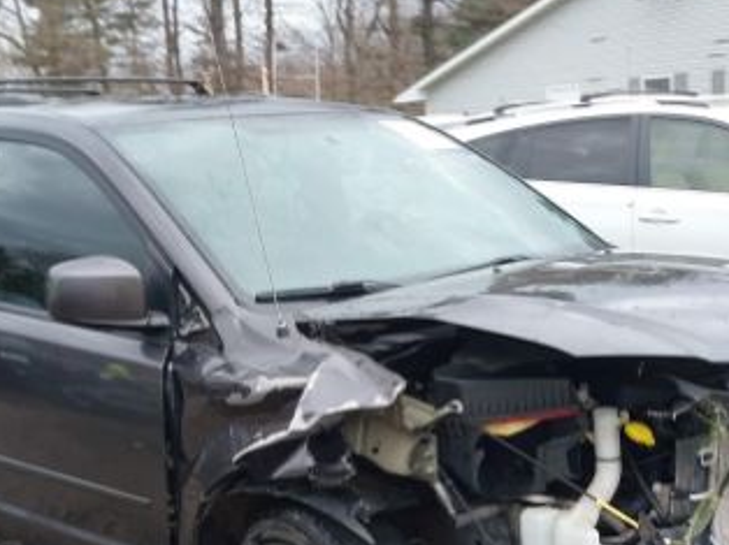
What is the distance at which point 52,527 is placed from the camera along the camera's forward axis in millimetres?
3805

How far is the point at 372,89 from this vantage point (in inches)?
1382

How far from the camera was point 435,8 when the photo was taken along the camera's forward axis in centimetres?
3568

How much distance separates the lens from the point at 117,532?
358cm

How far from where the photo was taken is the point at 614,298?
10.3ft

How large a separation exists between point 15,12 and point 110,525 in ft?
108

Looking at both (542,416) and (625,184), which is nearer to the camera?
(542,416)

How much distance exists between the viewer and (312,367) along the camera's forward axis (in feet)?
9.85

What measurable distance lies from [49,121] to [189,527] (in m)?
1.45

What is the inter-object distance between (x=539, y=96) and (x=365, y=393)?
2330 centimetres

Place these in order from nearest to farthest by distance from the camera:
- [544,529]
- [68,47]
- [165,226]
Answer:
[544,529] → [165,226] → [68,47]

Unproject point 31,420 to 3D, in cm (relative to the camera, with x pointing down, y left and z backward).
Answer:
(47, 106, -377)

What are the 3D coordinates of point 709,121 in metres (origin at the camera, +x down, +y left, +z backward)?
(-0.90, -2.07, -7.69)

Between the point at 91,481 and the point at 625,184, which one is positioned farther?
the point at 625,184

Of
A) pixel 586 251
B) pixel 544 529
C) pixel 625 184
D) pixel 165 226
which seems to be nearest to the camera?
pixel 544 529

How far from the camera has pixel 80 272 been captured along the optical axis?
10.7 feet

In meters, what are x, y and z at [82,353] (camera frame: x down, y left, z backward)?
(0.24, 0.84, -3.58)

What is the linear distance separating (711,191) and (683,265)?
4.12m

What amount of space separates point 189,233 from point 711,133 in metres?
4.96

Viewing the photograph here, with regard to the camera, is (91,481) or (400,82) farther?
(400,82)

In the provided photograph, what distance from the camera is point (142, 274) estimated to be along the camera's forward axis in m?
3.45

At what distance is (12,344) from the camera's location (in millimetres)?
3809

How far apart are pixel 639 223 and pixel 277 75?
23.8 m
